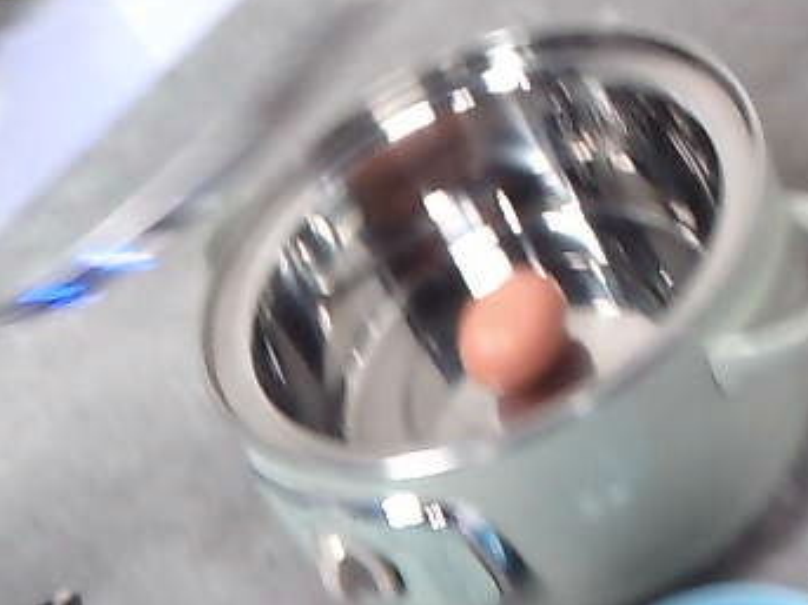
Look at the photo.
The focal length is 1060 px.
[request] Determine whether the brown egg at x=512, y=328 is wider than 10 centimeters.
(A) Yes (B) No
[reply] (B) No
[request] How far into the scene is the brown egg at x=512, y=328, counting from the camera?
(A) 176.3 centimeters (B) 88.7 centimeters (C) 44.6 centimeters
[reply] (C) 44.6 centimeters
